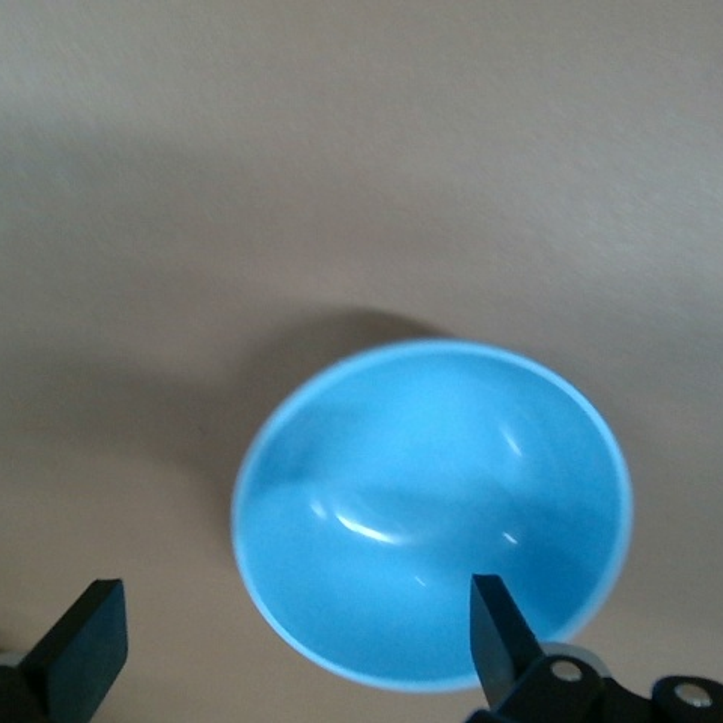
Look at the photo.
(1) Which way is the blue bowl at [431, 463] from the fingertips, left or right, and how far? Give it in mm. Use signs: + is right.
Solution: 50
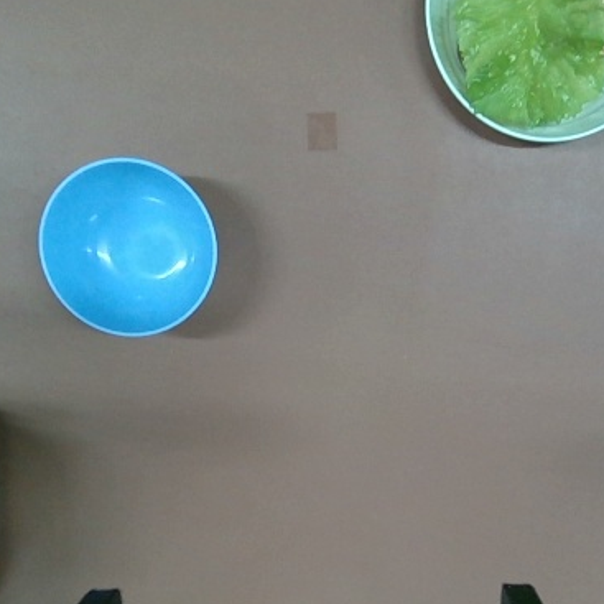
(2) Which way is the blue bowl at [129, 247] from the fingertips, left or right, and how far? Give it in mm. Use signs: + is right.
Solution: -179
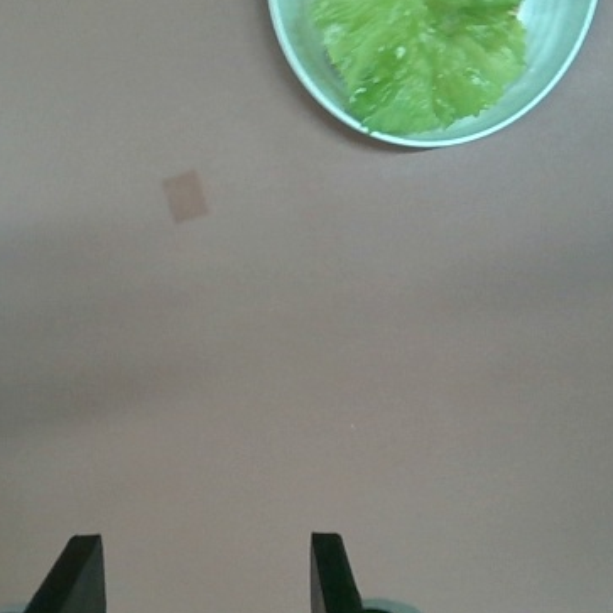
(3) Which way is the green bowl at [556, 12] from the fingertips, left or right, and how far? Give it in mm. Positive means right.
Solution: 200
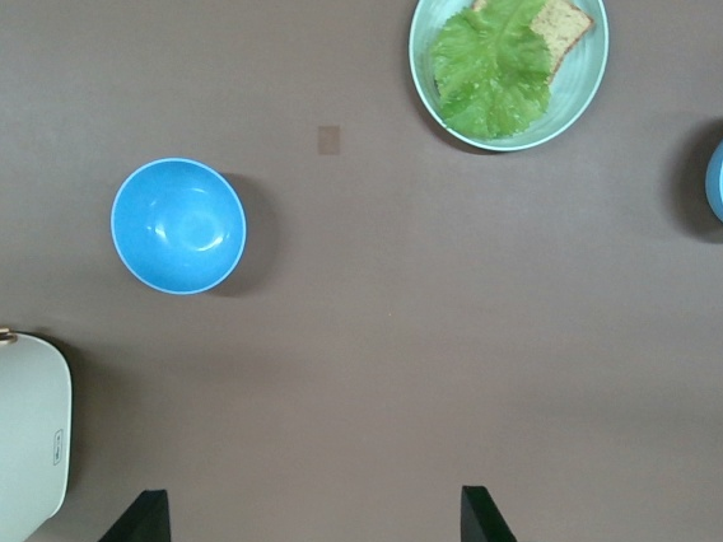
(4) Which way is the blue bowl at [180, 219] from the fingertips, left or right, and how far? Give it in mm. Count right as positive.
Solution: -174
